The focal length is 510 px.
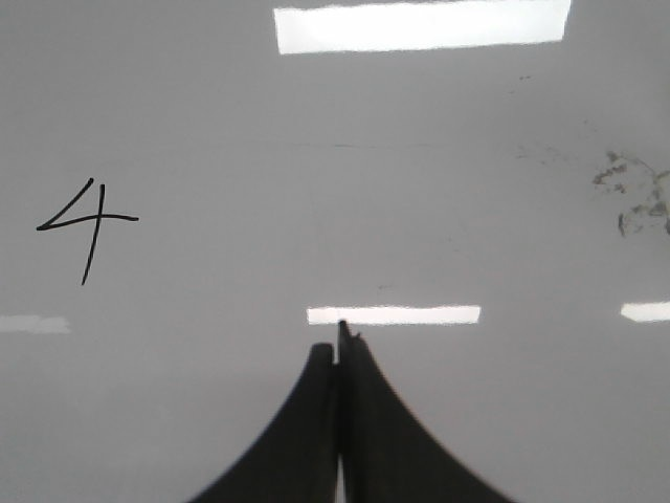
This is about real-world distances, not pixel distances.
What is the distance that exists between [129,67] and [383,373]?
0.28 meters

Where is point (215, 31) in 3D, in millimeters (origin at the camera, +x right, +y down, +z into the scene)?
(-85, -151, 378)

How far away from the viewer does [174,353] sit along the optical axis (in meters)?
0.33

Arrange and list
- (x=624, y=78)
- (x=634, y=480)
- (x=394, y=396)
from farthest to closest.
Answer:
1. (x=624, y=78)
2. (x=634, y=480)
3. (x=394, y=396)

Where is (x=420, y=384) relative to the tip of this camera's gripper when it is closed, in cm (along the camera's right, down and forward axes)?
(5.2, 5.8, 20.4)

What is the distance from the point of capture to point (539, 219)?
0.34m

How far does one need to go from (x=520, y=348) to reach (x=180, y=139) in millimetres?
266

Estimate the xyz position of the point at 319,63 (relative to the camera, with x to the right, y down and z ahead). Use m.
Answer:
(-0.009, -0.126, 0.371)

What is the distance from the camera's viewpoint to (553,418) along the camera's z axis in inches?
12.34

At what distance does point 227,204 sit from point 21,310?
0.15 meters

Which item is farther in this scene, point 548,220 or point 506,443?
point 548,220

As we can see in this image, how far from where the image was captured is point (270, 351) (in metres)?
0.33

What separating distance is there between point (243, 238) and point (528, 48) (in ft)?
0.79

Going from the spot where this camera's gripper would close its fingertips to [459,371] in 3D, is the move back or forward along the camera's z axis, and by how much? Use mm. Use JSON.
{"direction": "forward", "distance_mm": 205}

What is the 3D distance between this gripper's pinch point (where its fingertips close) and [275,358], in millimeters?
219

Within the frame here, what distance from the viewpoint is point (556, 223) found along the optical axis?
0.34m

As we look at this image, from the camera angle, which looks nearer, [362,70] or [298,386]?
[298,386]

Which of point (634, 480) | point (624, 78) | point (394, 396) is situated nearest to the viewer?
point (394, 396)

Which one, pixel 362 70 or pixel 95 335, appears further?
pixel 362 70

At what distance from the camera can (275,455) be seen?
71 mm

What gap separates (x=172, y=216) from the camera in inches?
13.86

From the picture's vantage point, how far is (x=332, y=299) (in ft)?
1.10

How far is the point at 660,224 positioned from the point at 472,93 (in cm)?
15.0

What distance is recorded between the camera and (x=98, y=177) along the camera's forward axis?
14.17 inches

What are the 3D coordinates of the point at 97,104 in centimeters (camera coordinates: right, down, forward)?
(-16.7, -9.6, 37.0)

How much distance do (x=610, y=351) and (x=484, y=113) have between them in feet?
0.57

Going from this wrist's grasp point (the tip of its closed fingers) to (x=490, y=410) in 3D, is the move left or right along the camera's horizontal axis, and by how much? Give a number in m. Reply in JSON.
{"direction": "right", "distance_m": 0.094}
